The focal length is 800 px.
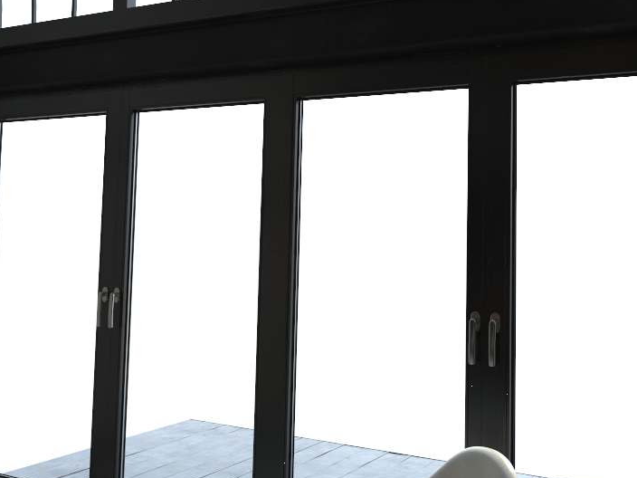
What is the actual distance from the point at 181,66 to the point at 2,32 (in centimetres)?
142

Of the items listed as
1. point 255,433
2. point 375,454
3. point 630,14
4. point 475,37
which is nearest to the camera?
point 630,14

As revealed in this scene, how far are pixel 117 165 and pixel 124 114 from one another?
0.27 meters

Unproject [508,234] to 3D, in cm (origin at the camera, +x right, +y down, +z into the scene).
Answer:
(75, -2, 316)

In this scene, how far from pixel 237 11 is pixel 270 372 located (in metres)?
1.72

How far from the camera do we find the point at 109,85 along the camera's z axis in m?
4.25

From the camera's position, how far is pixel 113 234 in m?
4.20

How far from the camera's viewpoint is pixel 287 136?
12.1ft

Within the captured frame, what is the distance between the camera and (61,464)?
567cm

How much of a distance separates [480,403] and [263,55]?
1.82 meters

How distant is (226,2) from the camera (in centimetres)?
384

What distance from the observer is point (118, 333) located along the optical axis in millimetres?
4169

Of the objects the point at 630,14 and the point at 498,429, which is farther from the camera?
the point at 498,429

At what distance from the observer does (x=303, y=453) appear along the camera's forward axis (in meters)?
6.11

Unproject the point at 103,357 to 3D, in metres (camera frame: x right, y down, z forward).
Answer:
(-1.11, 0.61, 4.21)

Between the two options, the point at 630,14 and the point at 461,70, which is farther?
the point at 461,70

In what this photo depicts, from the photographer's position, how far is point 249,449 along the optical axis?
20.3 ft

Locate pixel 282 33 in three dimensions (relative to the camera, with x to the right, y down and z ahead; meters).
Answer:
(-0.17, -0.95, 3.65)

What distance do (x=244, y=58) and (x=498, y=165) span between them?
1.34 m

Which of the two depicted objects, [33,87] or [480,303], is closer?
[480,303]

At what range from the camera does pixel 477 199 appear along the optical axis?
322 centimetres

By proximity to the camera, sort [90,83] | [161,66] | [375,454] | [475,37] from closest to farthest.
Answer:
[475,37] < [161,66] < [90,83] < [375,454]

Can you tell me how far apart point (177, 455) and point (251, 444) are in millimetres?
632
